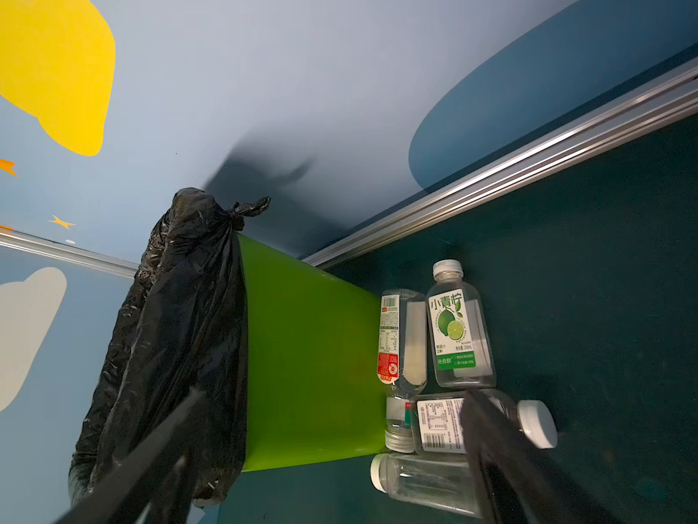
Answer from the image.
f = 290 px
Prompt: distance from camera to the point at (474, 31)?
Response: I'd estimate 266 millimeters.

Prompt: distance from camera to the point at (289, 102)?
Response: I'd estimate 331 millimeters.

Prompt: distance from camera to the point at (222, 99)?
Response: I'd estimate 324 millimeters.

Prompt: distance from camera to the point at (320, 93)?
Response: I'd estimate 320 millimeters.

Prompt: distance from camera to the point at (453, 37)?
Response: I'd estimate 270 millimeters.

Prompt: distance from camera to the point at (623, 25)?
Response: I'd estimate 265 millimeters.

